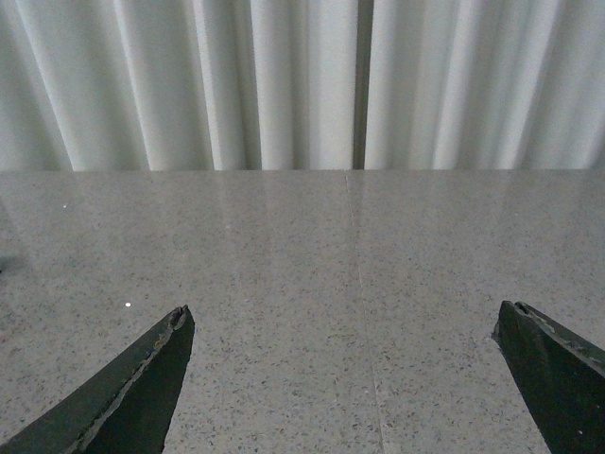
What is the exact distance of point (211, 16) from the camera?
0.553m

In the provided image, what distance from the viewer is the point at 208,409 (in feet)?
0.849

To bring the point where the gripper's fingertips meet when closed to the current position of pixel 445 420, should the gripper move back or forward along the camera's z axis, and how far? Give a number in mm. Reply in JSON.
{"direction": "forward", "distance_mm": 149}

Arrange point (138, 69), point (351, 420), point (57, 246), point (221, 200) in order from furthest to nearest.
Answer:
point (138, 69), point (221, 200), point (57, 246), point (351, 420)

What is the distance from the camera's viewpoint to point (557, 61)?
1.957ft

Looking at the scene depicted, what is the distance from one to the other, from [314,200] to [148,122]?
1.043ft

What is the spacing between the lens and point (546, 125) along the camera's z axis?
650 millimetres

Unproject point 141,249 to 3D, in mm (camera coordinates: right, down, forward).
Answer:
(-188, 21, 437)

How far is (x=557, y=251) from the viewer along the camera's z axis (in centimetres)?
42.6

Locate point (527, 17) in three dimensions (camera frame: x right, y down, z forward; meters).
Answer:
(0.336, -0.321, 0.558)

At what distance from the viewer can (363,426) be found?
0.810 feet

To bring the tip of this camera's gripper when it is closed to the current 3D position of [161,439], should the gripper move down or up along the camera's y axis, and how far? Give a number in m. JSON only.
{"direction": "down", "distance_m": 0.024}

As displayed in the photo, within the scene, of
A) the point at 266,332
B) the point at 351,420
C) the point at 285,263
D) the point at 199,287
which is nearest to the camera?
the point at 351,420

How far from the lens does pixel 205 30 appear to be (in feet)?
1.824

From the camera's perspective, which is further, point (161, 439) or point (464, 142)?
point (464, 142)

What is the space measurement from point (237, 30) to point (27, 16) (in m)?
0.301

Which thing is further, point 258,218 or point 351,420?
point 258,218

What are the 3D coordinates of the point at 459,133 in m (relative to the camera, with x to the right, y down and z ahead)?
(0.270, -0.168, 0.645)

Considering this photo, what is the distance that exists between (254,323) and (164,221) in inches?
9.22

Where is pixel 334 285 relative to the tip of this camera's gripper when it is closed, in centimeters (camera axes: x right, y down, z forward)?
(2.3, 3.1, 27.5)

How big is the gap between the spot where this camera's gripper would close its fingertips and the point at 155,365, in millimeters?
45

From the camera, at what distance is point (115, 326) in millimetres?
328

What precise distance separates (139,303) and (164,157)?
0.383 m

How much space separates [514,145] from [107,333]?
667 millimetres

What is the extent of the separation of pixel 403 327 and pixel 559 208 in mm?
354

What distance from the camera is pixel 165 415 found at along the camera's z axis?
3.34 inches

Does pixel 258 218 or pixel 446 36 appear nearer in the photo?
pixel 258 218
